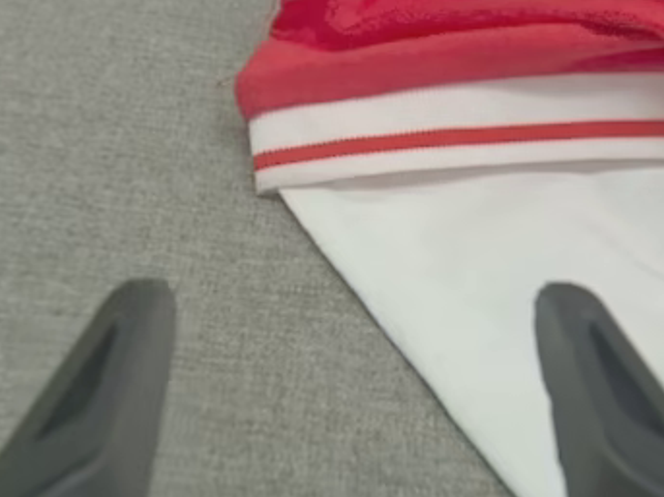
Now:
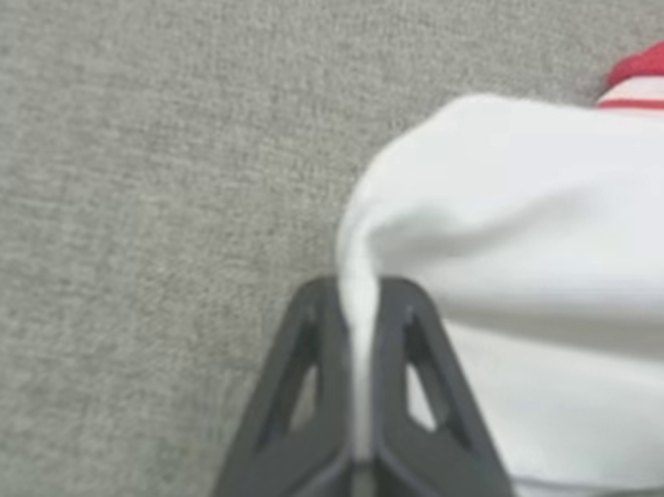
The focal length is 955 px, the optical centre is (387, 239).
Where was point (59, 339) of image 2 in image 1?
[250, 469]
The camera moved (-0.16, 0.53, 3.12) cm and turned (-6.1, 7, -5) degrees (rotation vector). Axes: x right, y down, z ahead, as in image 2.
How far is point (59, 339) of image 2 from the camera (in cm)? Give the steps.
Match in image 1: (250, 469)
Lens distortion: small
Without the rotation = (250, 469) rotated by (6.1, -7, 5) degrees = (117, 350)
Shift in x = 117 - 59 = 58 px
Pixels from centre = 117 - 387 = -270 px
Depth = (focal length × move right - pixels from centre × move ahead) / shift = (955 × (-0.16) - (-270) × 3.12) / 58 = (-152.8 - (-842.4)) / 58 = 689.6 / 58 = 11.9 cm
